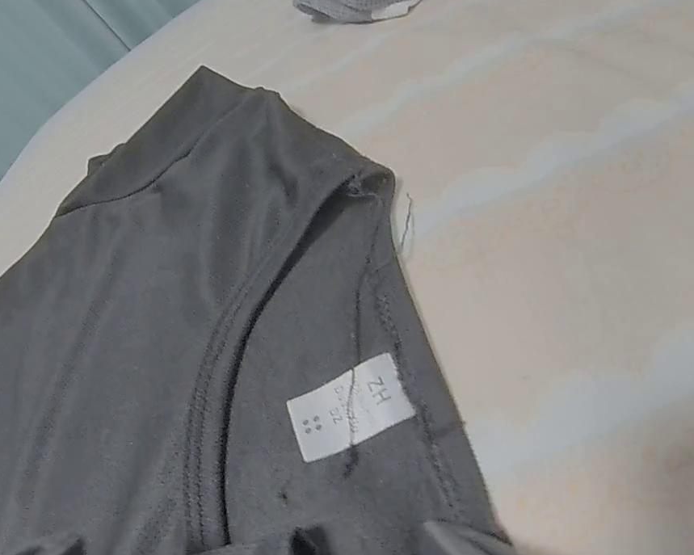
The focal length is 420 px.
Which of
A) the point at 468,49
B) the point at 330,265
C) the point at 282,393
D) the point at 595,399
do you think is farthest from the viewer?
the point at 468,49

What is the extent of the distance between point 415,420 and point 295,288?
0.206 feet

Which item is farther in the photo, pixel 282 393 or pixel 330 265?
pixel 330 265

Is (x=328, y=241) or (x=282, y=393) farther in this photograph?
(x=328, y=241)

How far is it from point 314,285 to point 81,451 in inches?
4.41

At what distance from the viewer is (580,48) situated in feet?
0.54

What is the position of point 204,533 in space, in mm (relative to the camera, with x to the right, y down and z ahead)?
(-36, 69, 95)

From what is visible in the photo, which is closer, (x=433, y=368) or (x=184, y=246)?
(x=433, y=368)

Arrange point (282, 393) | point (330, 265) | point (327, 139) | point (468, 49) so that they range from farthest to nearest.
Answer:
1. point (468, 49)
2. point (327, 139)
3. point (330, 265)
4. point (282, 393)

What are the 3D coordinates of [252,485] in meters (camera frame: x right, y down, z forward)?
(-0.023, 0.055, 0.101)

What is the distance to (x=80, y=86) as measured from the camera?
1386 millimetres

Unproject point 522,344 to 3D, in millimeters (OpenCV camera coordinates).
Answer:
(44, 15, 102)

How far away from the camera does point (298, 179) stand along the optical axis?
0.16 meters

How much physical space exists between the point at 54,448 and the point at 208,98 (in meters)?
0.23

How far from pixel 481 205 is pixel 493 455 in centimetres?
7.7

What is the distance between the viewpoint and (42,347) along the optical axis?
0.19 meters

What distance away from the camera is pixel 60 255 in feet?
0.82

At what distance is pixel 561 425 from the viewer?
0.09 meters

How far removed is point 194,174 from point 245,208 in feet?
0.20

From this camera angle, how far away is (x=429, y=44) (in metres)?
0.21

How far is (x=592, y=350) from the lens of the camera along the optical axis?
0.09m

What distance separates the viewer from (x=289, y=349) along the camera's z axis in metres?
0.13

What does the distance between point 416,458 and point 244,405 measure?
0.177 feet
